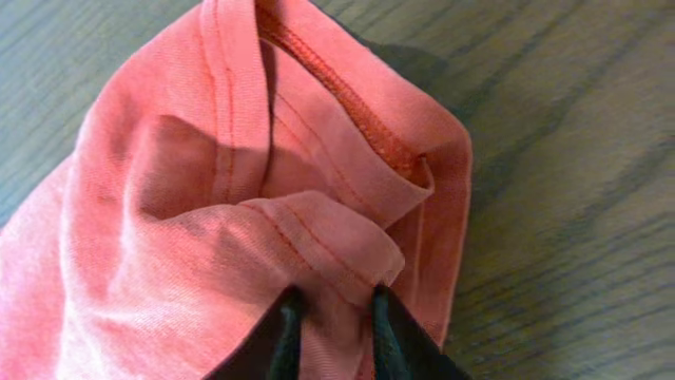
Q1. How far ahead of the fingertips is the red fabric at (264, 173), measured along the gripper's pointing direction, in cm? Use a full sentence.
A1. For the fingertips to be even with the red fabric at (264, 173), the arm must advance 3.2 cm.

